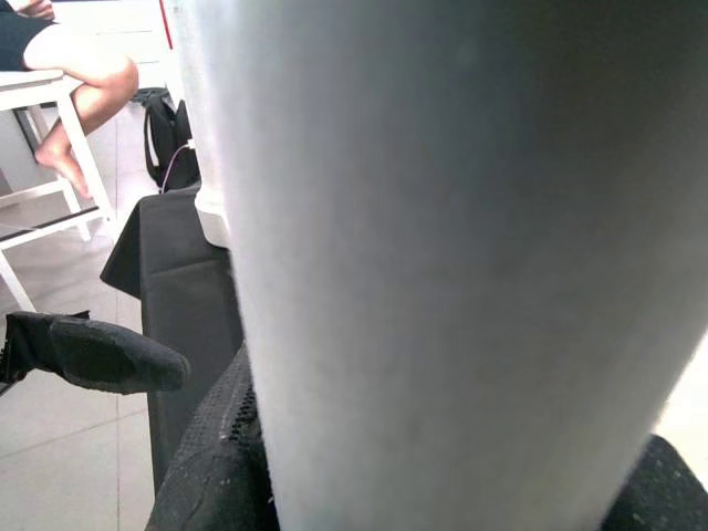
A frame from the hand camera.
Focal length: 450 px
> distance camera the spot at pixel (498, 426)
5.2 cm
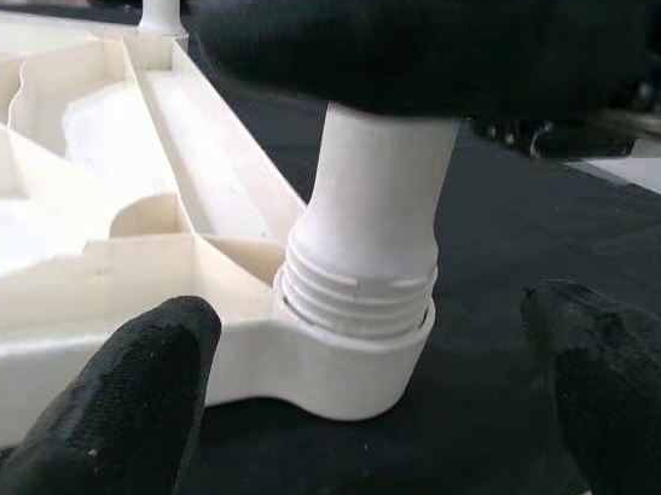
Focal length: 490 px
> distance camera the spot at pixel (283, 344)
16.4 cm
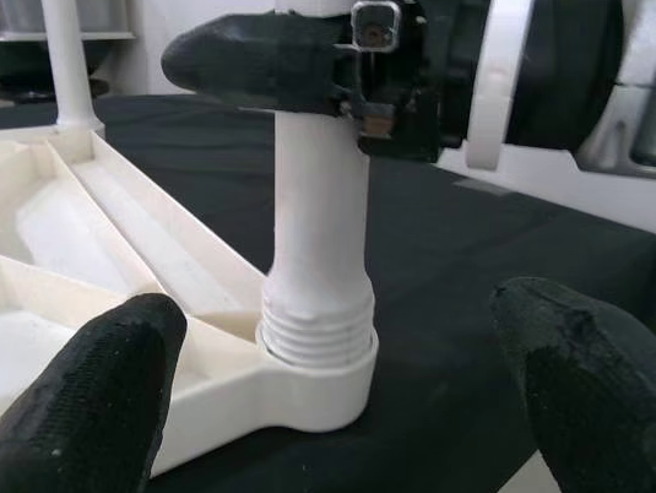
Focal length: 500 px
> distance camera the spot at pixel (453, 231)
48.0 cm
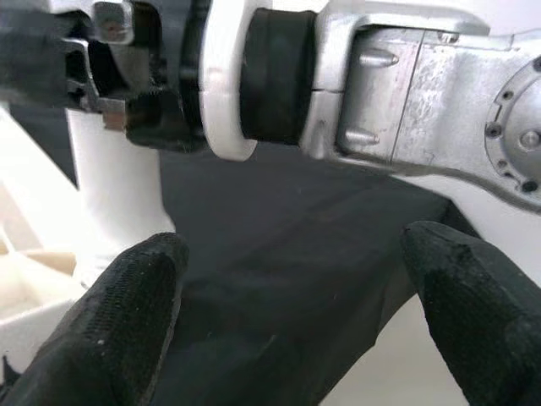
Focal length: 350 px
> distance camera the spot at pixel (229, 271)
29.3 cm
